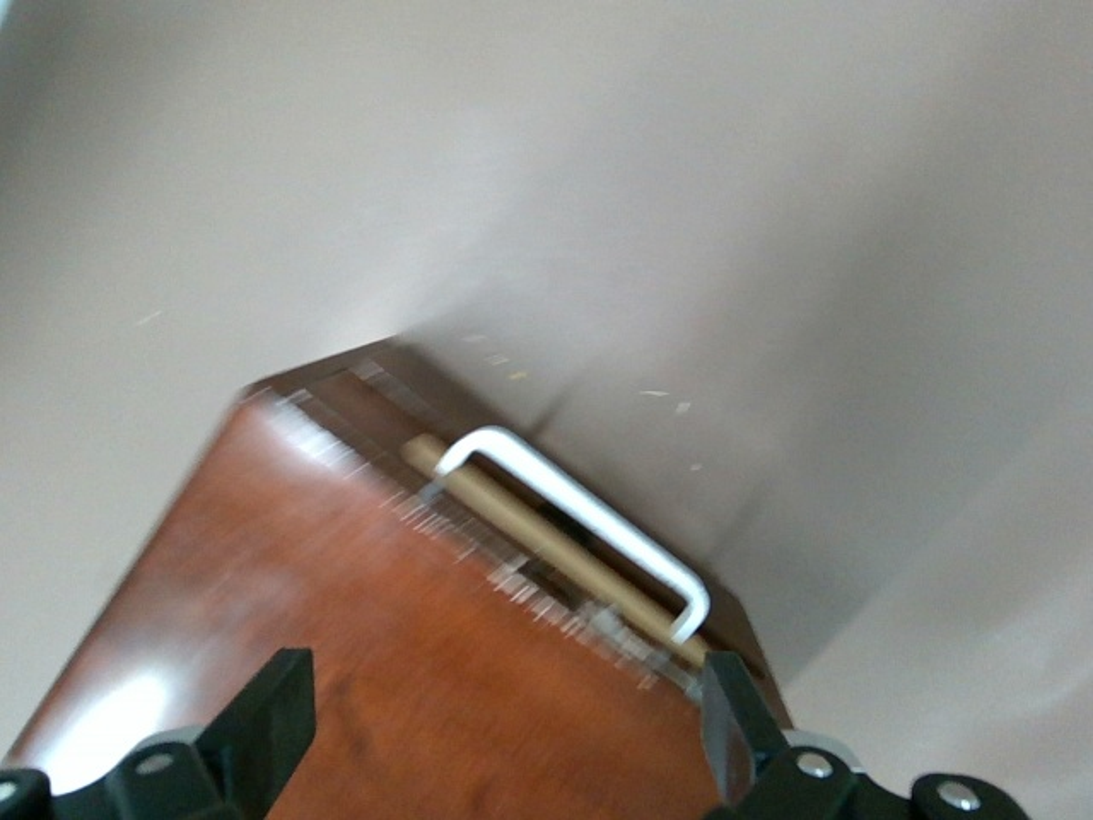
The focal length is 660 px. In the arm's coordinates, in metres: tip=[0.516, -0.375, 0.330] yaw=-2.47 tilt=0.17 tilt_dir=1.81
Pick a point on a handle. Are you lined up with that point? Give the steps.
Handle: pixel (496, 443)
Where the gripper would land: (570, 390)
Error right in the picture ≈ -0.031 m
Error up in the picture ≈ 0.006 m (as if seen from straight overhead; perspective puts the point's pixel below the landing spot)
Picture right, in the arm's axes = (cos(yaw), sin(yaw)) = (cos(-2.47), sin(-2.47)) = (-0.783, -0.622)
Picture up, in the arm's axes = (-sin(yaw), cos(yaw)) = (0.622, -0.783)
Move = error right × picture right + error up × picture up = -0.031 × (-0.783, -0.622) + 0.006 × (0.622, -0.783) = (0.028, 0.015) m
New position = tip + move = (0.516, -0.375) + (0.028, 0.015) = (0.544, -0.360) m
Length of the move = √(0.028² + 0.015²) = 0.032 m
Lined up (within 0.02 m)? 0.032 ≥ 0.02, so no
